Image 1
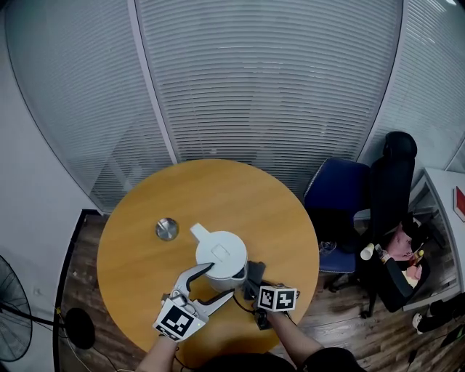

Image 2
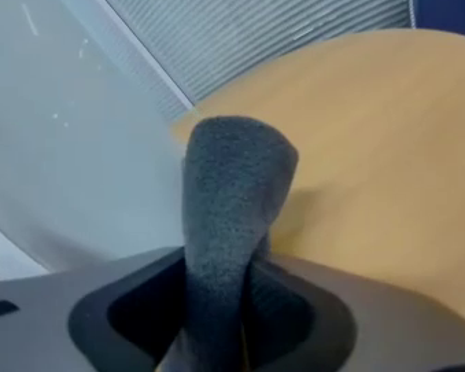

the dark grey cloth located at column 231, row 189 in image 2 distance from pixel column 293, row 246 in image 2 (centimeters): 8.2
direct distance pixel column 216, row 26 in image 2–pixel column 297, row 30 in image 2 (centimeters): 25.6
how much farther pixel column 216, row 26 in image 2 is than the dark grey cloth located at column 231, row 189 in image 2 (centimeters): 43.3
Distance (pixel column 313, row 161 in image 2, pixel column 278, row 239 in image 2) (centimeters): 8.3
